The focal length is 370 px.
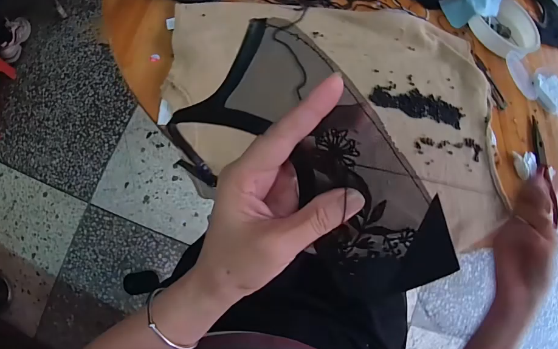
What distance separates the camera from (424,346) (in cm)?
104.7

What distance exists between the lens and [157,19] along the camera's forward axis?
0.47 meters

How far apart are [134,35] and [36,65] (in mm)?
1102

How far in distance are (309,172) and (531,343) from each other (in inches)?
55.51

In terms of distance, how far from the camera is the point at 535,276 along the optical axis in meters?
0.27

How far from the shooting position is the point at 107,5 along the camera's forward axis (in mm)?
482

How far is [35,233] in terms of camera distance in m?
1.02

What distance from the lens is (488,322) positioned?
302 mm

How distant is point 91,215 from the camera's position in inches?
42.01

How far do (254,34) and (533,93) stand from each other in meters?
0.53

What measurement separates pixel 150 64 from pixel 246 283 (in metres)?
0.35

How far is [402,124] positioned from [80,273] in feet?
3.30

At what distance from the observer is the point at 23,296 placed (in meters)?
0.94

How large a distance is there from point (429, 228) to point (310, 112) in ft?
0.33

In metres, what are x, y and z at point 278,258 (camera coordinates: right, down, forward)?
(0.000, 0.046, 0.201)

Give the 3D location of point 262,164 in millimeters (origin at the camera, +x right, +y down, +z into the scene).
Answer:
(-9, -5, 205)

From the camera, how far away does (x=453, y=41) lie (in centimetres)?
51.5

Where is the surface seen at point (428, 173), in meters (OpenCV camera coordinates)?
(0.188, -0.002, 0.440)
